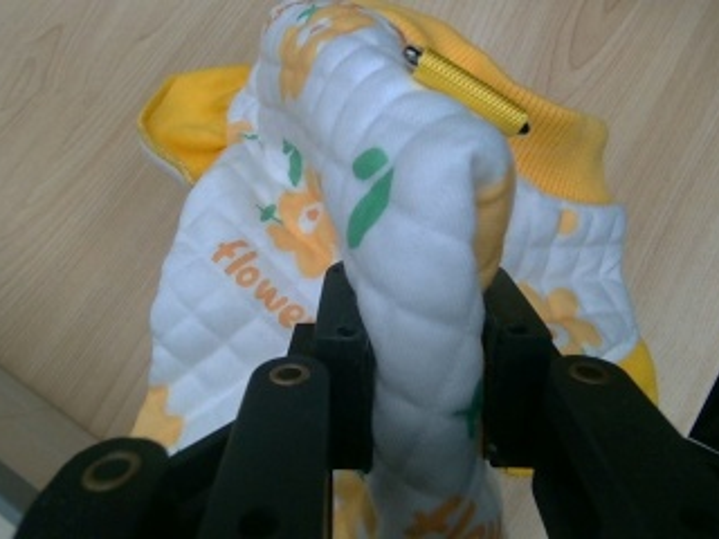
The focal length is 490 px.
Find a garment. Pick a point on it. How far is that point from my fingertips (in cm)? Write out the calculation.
Where the fingertips would meet: at (403, 302), depth ≈ 11.4 cm
Garment: at (347, 198), depth ≈ 8.3 cm
Forward = object depth - fingertip depth = 8.3 - 11.4 = -3.1 cm
Right of the fingertips ≈ -1.2 cm
Down from the fingertips ≈ -1.9 cm
Total distance = √(forward² + right² + down²) = √((-3.1)² + (-1.2)² + (-1.9)²) = 3.8 cm
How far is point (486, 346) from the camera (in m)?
0.08
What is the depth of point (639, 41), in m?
0.26
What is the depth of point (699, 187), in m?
0.25
